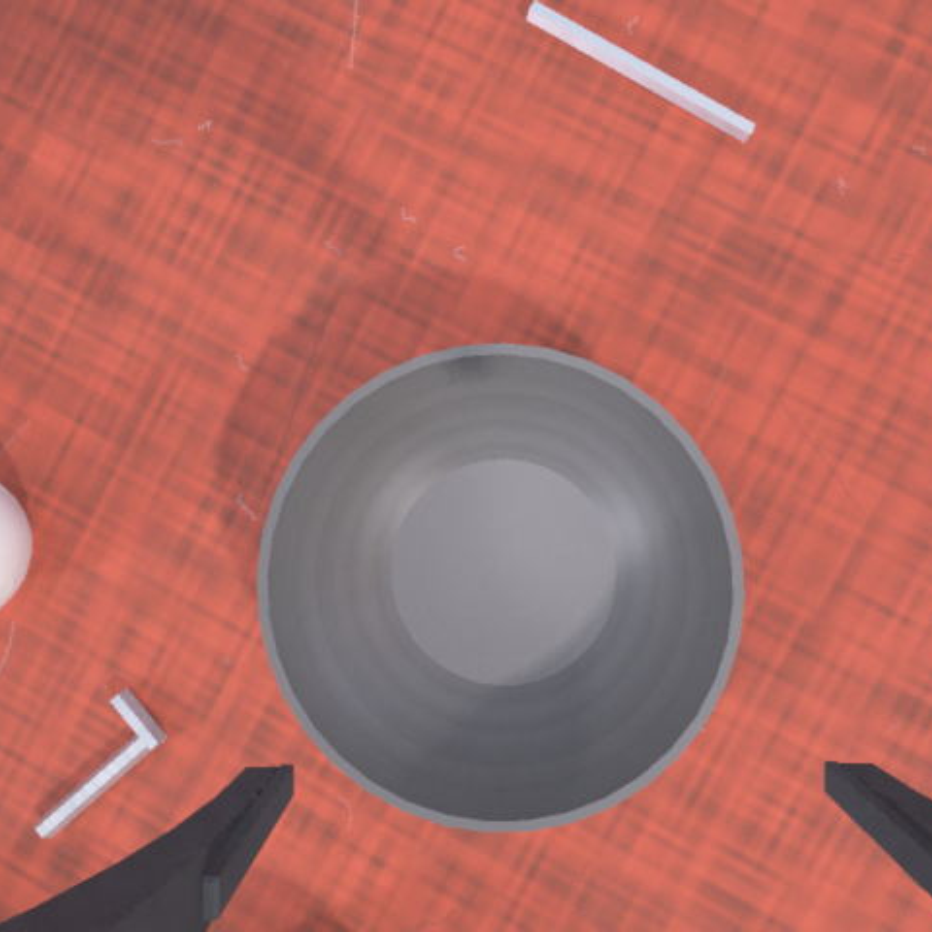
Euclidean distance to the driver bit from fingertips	213 millimetres
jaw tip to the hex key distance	193 millimetres
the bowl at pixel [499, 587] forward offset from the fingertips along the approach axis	123 millimetres
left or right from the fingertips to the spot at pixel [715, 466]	right
